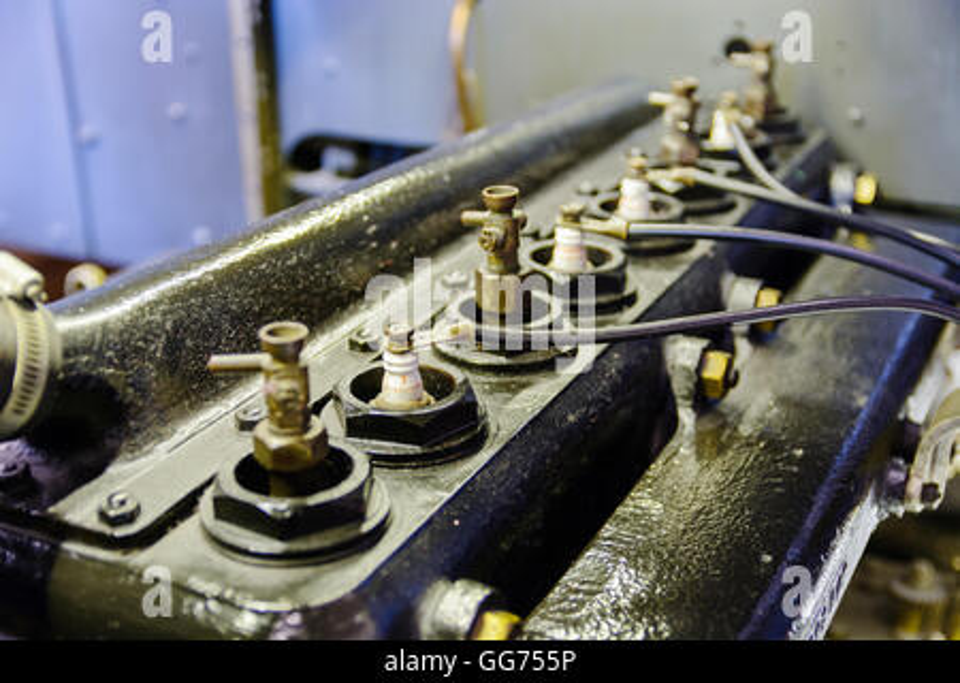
The brass fitting @ column 282, row 400 is how far from the camera?
Approximately 0.619 m.

The hexagonal bolt head @ column 417, row 421 is how far from the camera?
Approximately 0.677 m.

The hex nut @ column 295, row 513 is how far from the camera?
Approximately 0.608 m.

Point column 222, row 556 is how far from the camera?
Approximately 0.615 m.

Point column 732, row 489 is how far from the camera?
Approximately 0.743 m.

Point column 724, row 575 is how far from the camera?
Approximately 0.674 m.

